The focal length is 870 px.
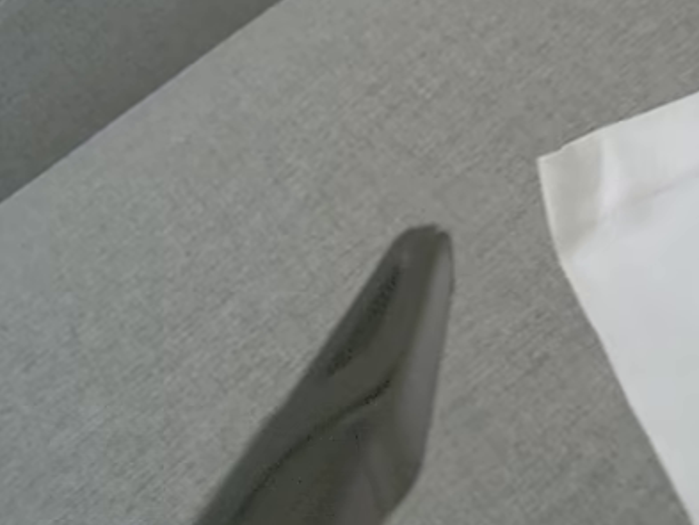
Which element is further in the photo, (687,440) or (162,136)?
(162,136)

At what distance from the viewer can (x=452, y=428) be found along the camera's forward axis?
0.173m

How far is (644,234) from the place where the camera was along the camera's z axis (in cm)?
16.9

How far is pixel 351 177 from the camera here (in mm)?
212

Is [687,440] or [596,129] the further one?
[596,129]

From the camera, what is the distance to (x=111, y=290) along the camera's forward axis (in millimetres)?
230

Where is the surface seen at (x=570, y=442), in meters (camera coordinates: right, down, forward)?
(0.040, 0.034, 0.162)

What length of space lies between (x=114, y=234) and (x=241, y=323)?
5.2 centimetres

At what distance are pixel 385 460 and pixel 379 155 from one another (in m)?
0.133

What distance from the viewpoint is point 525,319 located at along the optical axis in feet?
0.575

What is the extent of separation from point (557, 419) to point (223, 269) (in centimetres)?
8.9

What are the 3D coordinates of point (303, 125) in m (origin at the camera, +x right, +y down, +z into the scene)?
(-0.011, -0.034, 0.229)

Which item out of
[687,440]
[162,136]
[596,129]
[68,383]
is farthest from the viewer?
[162,136]

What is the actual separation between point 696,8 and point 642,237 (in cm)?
6.2

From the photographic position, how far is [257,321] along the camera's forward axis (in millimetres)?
205

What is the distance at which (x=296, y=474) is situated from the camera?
0.079 m

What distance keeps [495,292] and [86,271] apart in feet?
0.350

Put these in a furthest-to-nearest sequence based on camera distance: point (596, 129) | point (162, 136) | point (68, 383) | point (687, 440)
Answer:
point (162, 136) → point (68, 383) → point (596, 129) → point (687, 440)

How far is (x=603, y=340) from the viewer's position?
0.166 meters

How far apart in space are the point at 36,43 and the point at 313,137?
179 mm

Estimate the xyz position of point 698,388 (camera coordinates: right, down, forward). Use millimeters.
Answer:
(63, 24, 153)

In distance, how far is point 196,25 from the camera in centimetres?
37.1
